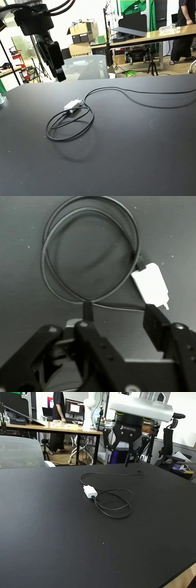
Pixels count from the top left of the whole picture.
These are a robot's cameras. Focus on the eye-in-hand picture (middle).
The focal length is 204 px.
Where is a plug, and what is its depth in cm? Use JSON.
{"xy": [151, 285], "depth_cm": 31.8}
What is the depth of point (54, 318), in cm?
34.8
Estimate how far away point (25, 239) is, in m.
0.290
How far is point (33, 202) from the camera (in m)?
0.269
